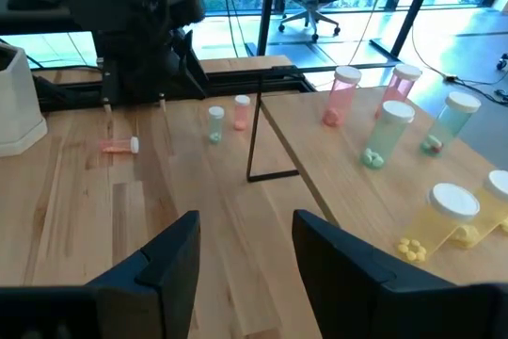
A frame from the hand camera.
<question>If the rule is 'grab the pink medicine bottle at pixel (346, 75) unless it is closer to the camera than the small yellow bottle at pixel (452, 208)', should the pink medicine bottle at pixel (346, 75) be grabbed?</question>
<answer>yes</answer>
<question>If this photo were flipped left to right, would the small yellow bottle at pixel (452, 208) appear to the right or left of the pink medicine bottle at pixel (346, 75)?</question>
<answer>left</answer>
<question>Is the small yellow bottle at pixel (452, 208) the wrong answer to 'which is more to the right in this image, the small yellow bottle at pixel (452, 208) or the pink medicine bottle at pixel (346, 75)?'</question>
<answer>no</answer>
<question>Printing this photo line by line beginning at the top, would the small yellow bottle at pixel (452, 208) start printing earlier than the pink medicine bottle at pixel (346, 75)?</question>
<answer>no</answer>
